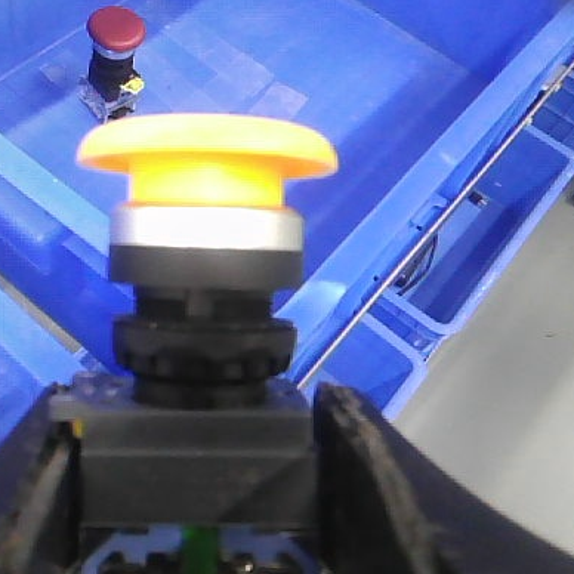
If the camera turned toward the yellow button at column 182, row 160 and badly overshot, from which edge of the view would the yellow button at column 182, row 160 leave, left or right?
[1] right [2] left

[1] right

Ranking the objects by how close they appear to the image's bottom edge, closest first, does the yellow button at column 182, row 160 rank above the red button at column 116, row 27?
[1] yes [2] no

[1] yes

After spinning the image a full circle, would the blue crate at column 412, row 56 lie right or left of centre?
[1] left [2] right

[2] right

